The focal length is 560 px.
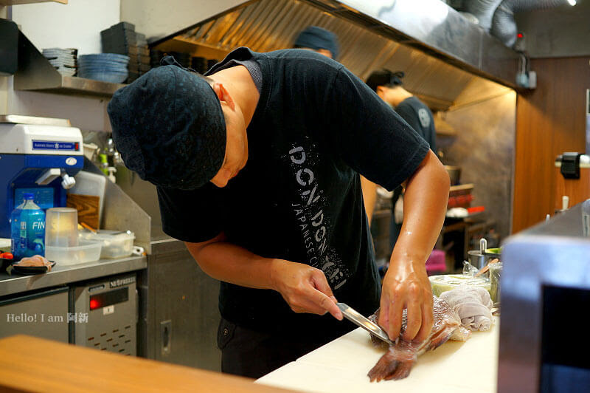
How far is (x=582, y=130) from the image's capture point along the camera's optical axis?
24.1 feet

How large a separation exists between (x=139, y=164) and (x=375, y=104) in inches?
21.9

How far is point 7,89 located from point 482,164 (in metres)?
5.99

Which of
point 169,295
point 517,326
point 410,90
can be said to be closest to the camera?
point 517,326

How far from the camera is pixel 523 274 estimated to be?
45 cm

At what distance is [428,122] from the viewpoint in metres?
3.63

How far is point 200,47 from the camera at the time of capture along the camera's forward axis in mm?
3844

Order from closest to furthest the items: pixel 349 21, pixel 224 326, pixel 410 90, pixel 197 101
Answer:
pixel 197 101 < pixel 224 326 < pixel 349 21 < pixel 410 90

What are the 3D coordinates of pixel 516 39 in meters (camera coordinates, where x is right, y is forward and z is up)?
(2.95, 7.51, 2.09)

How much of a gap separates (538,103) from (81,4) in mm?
6071

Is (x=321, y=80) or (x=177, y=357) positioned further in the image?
(x=177, y=357)

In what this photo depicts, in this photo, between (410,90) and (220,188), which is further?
(410,90)

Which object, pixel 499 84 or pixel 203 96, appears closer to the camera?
pixel 203 96

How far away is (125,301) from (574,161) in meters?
2.51

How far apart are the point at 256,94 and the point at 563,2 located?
698 cm

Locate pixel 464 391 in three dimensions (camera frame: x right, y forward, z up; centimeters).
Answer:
(30, 99, -34)

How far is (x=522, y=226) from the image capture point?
770 centimetres

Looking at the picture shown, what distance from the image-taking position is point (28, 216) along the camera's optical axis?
256 centimetres

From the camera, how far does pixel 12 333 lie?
2.33 meters

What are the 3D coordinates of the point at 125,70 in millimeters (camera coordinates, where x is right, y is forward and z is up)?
(-1042, 3467, 774)

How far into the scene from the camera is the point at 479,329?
137cm

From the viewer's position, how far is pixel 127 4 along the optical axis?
395 centimetres

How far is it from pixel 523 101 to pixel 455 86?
1.31 meters
